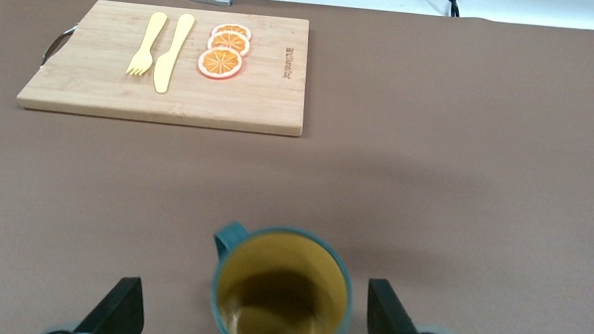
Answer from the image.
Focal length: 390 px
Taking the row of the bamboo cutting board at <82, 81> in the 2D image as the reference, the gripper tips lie below it.
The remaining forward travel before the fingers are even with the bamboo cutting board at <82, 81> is 30.6 cm.
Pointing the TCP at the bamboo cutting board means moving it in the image up.
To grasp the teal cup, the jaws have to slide right.
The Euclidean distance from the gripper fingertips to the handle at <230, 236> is 10.1 cm.
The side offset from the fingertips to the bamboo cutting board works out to 22.6 cm to the left.
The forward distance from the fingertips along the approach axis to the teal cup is 12.0 cm.
